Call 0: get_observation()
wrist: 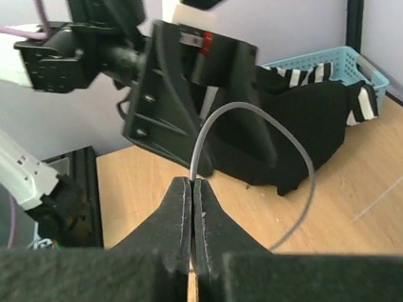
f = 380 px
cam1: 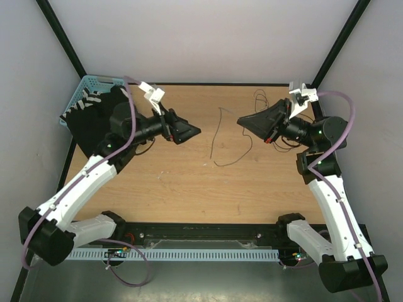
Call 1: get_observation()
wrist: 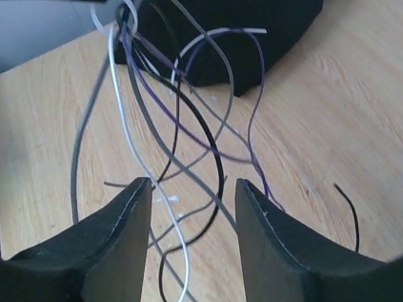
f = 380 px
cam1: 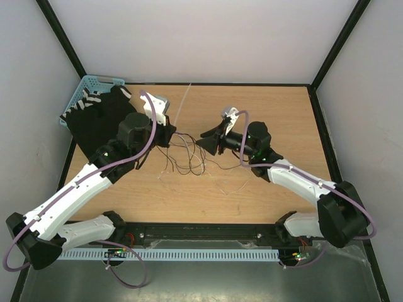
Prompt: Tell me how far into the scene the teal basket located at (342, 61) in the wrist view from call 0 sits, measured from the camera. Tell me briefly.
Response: Roughly 95.4 cm from the viewpoint.

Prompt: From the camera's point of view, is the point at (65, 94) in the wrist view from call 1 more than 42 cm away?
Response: yes

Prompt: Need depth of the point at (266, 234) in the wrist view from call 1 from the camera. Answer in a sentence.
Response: The camera is 9.0 cm from the point at (266, 234) in the wrist view from call 1.

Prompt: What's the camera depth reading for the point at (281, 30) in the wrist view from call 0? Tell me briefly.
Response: Looks like 93.0 cm.

